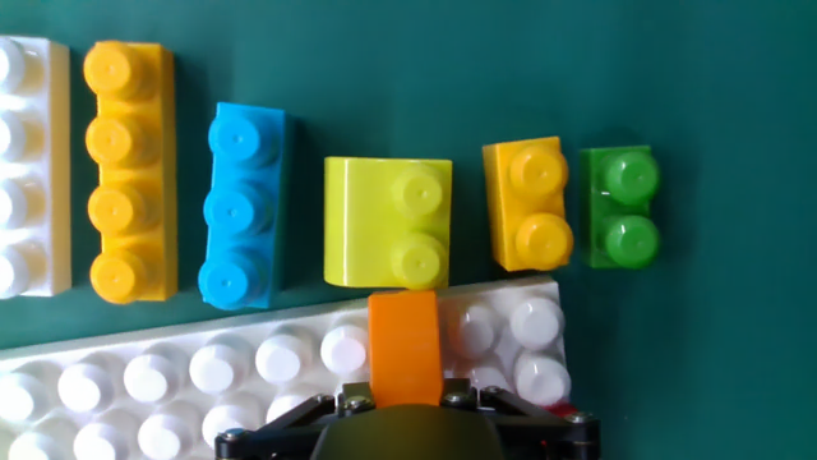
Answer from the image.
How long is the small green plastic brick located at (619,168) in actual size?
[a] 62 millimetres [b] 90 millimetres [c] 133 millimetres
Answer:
[a] 62 millimetres
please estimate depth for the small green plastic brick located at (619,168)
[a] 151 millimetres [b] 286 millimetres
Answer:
[b] 286 millimetres
